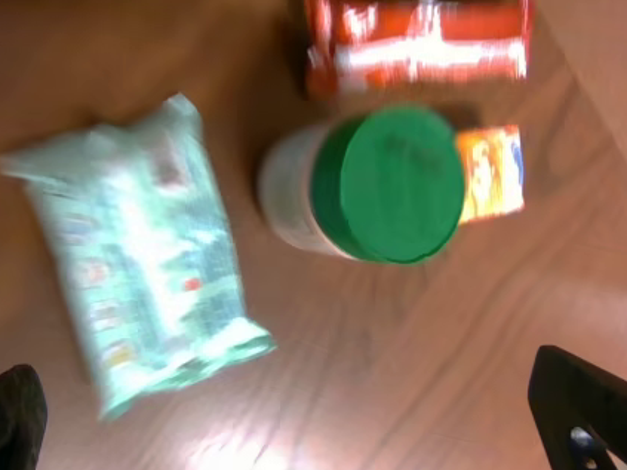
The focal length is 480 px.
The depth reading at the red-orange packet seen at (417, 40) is 28.0 centimeters.
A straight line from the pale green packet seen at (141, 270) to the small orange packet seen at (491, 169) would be 21.5 centimeters long.
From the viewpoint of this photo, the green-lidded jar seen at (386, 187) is 20.1 centimeters away.
